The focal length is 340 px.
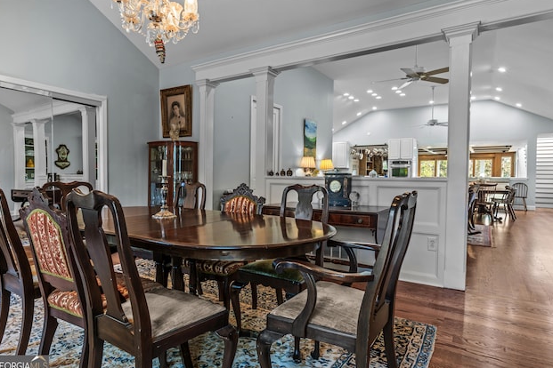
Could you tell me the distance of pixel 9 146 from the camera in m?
3.97

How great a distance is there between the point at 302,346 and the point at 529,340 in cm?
146

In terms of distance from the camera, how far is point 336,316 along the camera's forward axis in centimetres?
142

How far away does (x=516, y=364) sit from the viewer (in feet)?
6.16

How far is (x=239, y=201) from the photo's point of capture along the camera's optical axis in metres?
2.82

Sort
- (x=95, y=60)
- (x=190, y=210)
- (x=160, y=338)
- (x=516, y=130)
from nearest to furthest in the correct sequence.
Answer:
(x=160, y=338) < (x=190, y=210) < (x=95, y=60) < (x=516, y=130)

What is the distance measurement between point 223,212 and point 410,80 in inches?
195

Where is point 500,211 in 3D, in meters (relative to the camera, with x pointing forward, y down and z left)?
(10.73, 0.86, -7.10)

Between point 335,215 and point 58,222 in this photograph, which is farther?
point 335,215

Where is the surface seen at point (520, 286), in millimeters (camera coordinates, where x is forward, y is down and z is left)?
(3246, 988, -2344)

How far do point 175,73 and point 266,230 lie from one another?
13.8ft

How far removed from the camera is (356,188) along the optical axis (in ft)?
12.2

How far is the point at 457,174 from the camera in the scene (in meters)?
3.10

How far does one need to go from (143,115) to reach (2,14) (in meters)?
1.97

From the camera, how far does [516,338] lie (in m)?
2.18

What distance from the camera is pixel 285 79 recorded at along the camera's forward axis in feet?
20.8

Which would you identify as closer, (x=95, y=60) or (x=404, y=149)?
(x=95, y=60)

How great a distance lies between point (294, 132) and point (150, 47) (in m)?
2.99

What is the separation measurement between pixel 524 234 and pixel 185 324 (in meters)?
6.95

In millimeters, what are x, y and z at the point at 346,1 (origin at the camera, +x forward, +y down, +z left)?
(3517, -1902, -731)

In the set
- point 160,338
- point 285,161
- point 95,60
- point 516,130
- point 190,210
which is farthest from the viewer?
point 516,130

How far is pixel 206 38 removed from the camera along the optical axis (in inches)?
181
